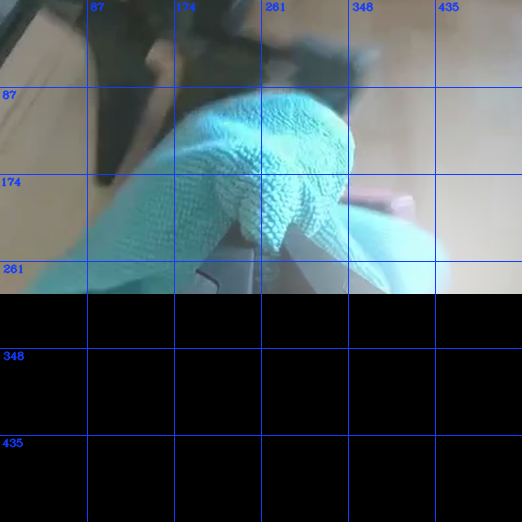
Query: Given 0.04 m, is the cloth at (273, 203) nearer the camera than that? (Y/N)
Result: N
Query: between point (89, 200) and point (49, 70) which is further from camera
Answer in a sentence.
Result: Point (49, 70) is more distant.
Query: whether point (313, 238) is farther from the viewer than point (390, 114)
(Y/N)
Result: N
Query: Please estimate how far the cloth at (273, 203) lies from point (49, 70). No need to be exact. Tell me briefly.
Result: 0.23 m or so.
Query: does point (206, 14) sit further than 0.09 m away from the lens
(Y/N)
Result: Y
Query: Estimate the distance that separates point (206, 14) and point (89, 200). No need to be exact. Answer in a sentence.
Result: The distance is about 0.12 m.
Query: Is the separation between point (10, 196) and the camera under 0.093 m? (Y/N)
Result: N
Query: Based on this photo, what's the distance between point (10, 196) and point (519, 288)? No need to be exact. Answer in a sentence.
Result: The distance is about 0.27 m.
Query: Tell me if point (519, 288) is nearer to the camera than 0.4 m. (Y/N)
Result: Y
